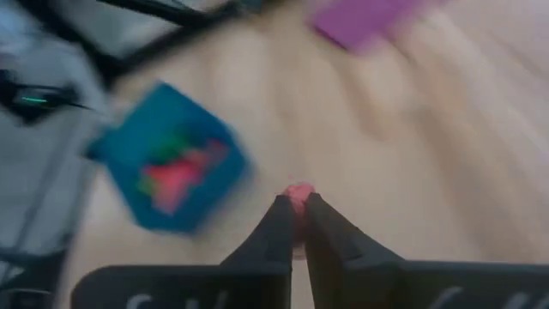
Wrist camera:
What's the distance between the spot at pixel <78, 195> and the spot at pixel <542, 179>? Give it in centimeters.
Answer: 56.2
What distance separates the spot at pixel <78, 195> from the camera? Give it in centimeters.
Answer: 43.8
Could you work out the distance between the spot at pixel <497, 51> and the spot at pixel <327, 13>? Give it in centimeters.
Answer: 21.0
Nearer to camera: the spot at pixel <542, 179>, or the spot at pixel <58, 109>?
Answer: spot at pixel <542, 179>
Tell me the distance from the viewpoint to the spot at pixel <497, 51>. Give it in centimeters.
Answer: 26.5
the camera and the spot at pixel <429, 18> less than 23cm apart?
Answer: No
